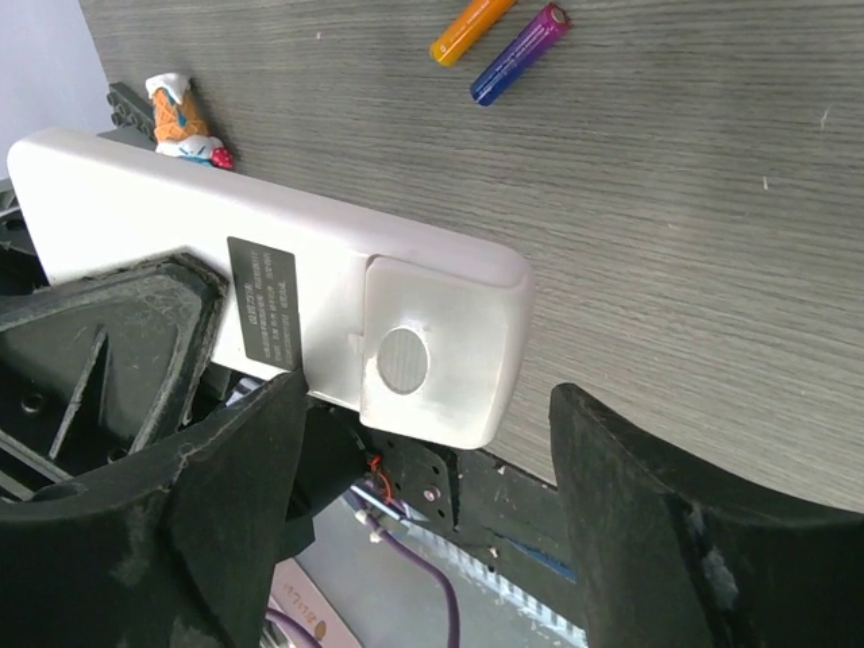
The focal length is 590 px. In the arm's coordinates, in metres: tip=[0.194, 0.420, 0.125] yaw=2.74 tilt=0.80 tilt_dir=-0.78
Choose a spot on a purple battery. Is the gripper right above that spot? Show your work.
Purple battery: at (546, 27)
Spot straight below the gripper: (424, 392)
Offset right in the image ≈ -0.039 m (measured in the arm's xy plane; from this camera angle, the point appears right of the landing spot)
Offset up in the image ≈ 0.071 m
Image right, in the arm's axes = (cos(yaw), sin(yaw)) = (cos(2.74), sin(2.74)) = (-0.920, 0.391)
Image up, in the arm's axes = (-sin(yaw), cos(yaw)) = (-0.391, -0.920)
Move = offset right × image right + offset up × image up = -0.039 × (-0.920, 0.391) + 0.071 × (-0.391, -0.920) = (0.008, -0.081) m
New position = tip + move = (0.194, 0.420) + (0.008, -0.081) = (0.202, 0.339) m
Length of the move = √(0.008² + (-0.081)²) = 0.081 m
Lined up (within 0.02 m)? 0.081 ≥ 0.02, so no
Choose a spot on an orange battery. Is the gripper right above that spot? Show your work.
Orange battery: at (463, 33)
Spot straight below the gripper: (424, 392)
Offset right in the image ≈ -0.072 m (measured in the arm's xy plane; from this camera angle, the point appears right of the landing spot)
Offset up in the image ≈ 0.066 m
Image right, in the arm's axes = (cos(yaw), sin(yaw)) = (cos(2.74), sin(2.74)) = (-0.920, 0.391)
Image up, in the arm's axes = (-sin(yaw), cos(yaw)) = (-0.391, -0.920)
Move = offset right × image right + offset up × image up = -0.072 × (-0.920, 0.391) + 0.066 × (-0.391, -0.920) = (0.040, -0.089) m
New position = tip + move = (0.194, 0.420) + (0.040, -0.089) = (0.234, 0.331) m
Length of the move = √(0.040² + (-0.089)²) = 0.098 m
Lined up (within 0.02 m)? 0.098 ≥ 0.02, so no
